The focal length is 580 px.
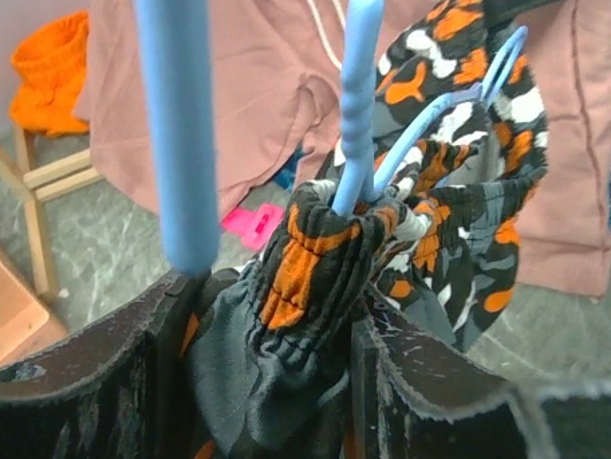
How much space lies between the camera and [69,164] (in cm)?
61.9

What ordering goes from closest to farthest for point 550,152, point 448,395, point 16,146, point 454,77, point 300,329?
point 448,395 → point 300,329 → point 454,77 → point 550,152 → point 16,146

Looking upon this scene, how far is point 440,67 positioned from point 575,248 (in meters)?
0.295

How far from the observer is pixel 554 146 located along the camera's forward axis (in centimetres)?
48.5

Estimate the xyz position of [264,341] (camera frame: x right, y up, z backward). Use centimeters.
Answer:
(-0.7, -2.0, -10.5)

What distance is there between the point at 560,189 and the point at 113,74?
0.454 metres

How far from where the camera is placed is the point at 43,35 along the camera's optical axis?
67.2cm

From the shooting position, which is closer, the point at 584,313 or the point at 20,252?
the point at 584,313

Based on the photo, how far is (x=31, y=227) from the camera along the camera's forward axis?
60.5 cm

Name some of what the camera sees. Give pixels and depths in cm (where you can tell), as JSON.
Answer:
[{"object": "light-blue hanger", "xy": [358, 73]}, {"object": "elastic waistband", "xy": [294, 314], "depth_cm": 10.4}]

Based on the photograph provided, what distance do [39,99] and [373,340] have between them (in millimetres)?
680

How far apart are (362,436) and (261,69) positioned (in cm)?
51.6

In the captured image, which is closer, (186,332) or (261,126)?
(186,332)

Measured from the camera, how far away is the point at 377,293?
0.373 feet

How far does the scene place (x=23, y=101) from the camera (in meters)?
0.669

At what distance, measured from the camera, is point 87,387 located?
0.217 feet

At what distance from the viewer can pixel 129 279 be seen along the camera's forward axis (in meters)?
0.582

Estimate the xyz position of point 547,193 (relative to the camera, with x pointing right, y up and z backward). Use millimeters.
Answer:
(211, 31, -506)
